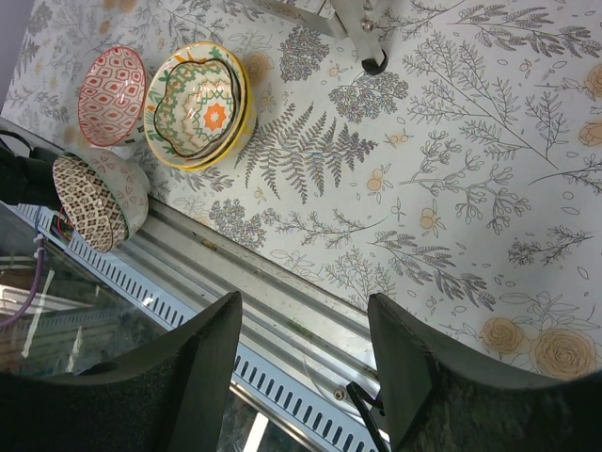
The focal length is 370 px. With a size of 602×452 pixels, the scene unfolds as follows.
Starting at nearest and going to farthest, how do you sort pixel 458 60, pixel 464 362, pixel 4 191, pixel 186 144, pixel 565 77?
pixel 464 362 → pixel 565 77 → pixel 458 60 → pixel 186 144 → pixel 4 191

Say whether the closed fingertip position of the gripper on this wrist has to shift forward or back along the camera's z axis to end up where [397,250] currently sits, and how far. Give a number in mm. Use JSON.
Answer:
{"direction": "forward", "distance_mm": 172}

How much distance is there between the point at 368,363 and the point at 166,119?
1.202 feet

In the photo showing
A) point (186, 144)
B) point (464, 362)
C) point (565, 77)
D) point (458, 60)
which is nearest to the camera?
point (464, 362)

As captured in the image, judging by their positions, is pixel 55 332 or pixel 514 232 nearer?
pixel 514 232

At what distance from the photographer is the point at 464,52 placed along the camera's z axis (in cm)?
30.8

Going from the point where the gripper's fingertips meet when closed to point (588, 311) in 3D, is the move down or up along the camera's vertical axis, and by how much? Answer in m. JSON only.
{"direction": "down", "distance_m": 0.039}

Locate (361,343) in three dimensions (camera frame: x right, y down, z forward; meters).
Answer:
(0.015, 0.029, 0.095)

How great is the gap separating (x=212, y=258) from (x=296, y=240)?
0.107 m

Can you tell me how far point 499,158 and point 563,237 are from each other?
0.075m

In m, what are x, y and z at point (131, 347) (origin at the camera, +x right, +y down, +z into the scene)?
(-0.214, 0.145, 0.451)

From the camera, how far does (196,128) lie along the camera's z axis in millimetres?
391

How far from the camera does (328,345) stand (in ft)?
1.122

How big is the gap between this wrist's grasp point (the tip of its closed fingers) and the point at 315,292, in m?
0.207

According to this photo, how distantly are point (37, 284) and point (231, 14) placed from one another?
0.473 metres

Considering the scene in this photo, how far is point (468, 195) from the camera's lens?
0.299 metres

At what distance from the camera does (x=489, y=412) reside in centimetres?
3.8

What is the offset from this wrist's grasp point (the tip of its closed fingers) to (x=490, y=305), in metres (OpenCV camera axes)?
(0.147, 0.041, 0.137)

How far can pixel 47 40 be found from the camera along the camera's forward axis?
1.935ft

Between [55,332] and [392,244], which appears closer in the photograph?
[392,244]

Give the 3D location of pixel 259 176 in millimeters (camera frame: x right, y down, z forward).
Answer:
(-48, -57, 390)

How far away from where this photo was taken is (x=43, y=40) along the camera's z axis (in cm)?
59.4

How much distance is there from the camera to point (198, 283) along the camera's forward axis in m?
0.415

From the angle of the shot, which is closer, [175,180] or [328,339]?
[328,339]

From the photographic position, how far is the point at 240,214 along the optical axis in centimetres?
39.7

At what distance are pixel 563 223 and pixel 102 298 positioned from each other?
20.35 inches

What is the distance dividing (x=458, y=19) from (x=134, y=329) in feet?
1.572
